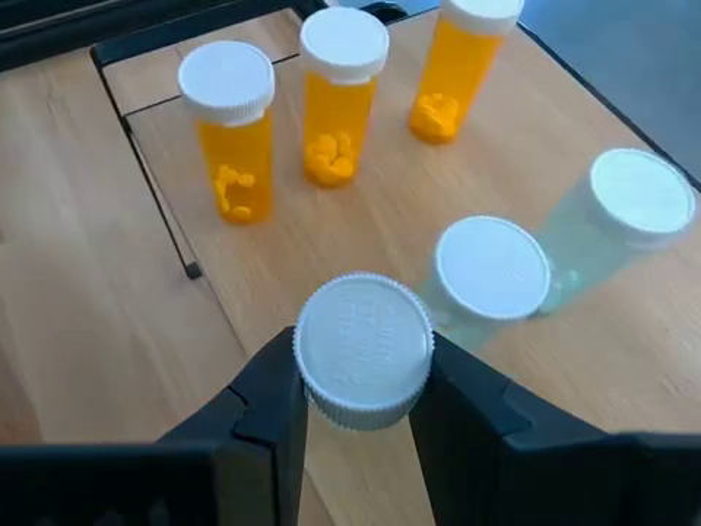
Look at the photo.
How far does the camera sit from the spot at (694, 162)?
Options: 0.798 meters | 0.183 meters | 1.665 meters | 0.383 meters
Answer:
1.665 meters
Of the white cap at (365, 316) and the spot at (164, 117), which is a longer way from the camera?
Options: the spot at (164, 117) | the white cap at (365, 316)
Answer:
the spot at (164, 117)
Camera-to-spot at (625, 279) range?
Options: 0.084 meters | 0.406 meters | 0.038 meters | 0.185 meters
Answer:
0.185 meters
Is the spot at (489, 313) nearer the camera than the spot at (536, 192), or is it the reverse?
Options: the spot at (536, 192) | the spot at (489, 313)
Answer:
the spot at (489, 313)
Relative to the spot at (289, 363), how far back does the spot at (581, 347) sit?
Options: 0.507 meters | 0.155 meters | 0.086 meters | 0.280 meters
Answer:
0.086 meters
